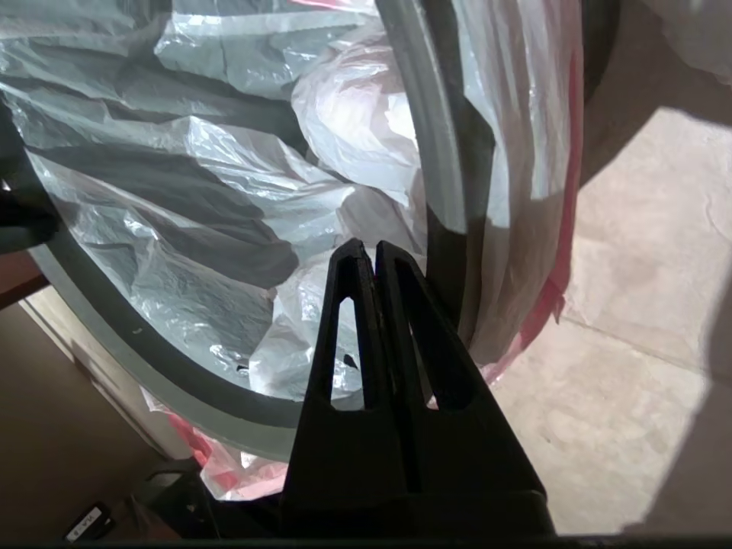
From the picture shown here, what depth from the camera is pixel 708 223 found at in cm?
31.6

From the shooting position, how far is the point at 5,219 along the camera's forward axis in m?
0.216

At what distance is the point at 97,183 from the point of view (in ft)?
0.749

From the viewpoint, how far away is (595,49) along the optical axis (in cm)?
30.2

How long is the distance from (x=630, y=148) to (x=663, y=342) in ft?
0.489

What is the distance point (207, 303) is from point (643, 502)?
0.442m

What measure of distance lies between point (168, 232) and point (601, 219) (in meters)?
0.284

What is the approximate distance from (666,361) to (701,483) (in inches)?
4.84

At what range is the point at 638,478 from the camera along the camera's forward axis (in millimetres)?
448

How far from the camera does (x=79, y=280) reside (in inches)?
9.32

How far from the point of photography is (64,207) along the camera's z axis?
23.4 cm

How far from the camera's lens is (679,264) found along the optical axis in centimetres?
33.7

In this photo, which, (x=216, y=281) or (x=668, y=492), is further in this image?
(x=668, y=492)

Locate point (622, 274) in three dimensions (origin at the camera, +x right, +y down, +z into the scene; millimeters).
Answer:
(182, 0, 361)

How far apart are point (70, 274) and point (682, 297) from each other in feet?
1.248

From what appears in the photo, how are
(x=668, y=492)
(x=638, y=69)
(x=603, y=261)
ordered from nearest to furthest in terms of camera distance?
(x=638, y=69) → (x=603, y=261) → (x=668, y=492)

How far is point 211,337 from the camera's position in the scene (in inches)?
9.11

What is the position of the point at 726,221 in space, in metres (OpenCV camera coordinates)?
(0.219, -0.032, 0.310)

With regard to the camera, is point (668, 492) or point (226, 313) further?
point (668, 492)

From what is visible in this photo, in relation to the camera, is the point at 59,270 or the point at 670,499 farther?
the point at 670,499

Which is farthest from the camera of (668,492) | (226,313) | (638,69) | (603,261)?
(668,492)

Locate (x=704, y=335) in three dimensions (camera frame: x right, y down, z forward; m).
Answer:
(0.234, 0.043, 0.352)

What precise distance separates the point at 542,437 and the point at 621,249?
0.220 m
